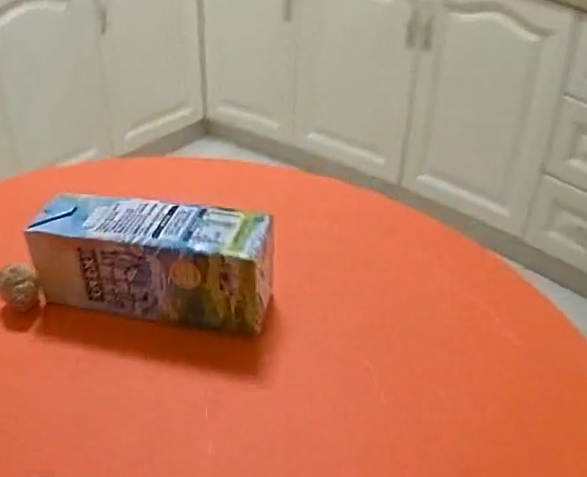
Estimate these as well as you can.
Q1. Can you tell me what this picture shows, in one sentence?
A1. A printed drink carton lies on its side next to a small, rough brown ball on a rounded orange tabletop, with pale cabinets behind.

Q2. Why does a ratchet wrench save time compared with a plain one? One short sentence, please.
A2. It can turn a bolt without being lifted off and repositioned after each swing.

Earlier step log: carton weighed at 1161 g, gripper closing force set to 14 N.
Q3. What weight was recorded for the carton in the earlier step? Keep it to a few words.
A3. 1161 g

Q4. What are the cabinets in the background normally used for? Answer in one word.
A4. Storage

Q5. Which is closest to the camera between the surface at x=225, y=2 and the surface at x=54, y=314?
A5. The surface at x=54, y=314

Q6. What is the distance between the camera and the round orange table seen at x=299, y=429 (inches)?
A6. 8.2 in

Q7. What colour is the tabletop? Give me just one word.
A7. Orange

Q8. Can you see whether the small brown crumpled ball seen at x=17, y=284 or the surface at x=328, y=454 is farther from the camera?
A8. The small brown crumpled ball seen at x=17, y=284

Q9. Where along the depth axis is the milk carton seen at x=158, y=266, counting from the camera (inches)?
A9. 9.4 in

